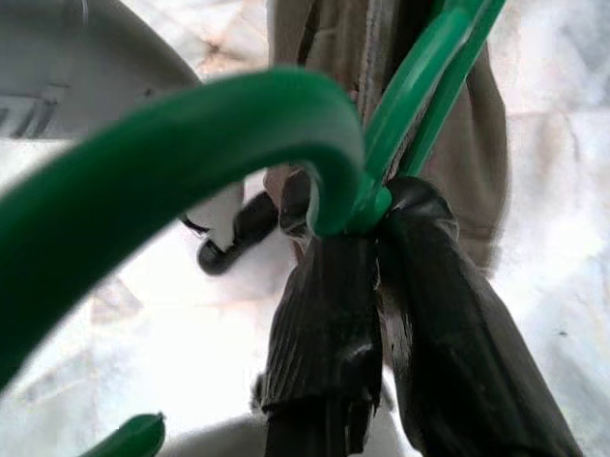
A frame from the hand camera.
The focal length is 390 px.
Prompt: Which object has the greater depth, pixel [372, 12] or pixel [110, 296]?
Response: pixel [110, 296]

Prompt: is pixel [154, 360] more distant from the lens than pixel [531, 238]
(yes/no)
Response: Yes

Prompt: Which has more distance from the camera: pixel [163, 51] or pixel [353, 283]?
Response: pixel [163, 51]

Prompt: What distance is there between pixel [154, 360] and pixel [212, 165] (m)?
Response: 0.82

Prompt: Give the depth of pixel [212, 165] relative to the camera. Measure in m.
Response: 0.06

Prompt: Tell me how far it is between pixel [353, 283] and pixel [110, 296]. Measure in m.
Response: 0.87

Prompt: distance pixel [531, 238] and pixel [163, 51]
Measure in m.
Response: 0.64

